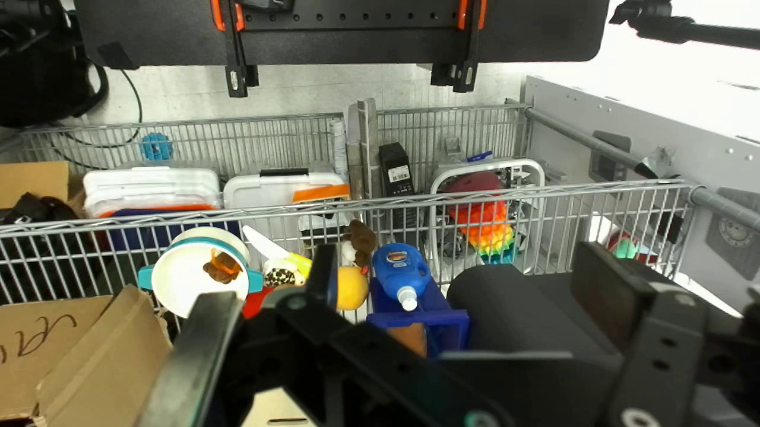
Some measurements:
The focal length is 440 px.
Estimate the camera's range to the brown plush toy at (360, 244). Use a full sentence.
Answer:
The distance from the camera to the brown plush toy at (360, 244) comes out to 24.5 in.
Before I do anything, I need to know how wide the brown plush toy at (360, 244) is. Use a full sentence.
Answer:
The real-world width of the brown plush toy at (360, 244) is close to 1.7 in.
I'd like to know the width of the blue bottle. Tell me briefly.
Answer:
The true width of the blue bottle is 2.7 in.
What depth would a depth sensor at the camera report for the blue bottle? Tell me briefly.
Answer:
The depth of the blue bottle is 23.5 in.
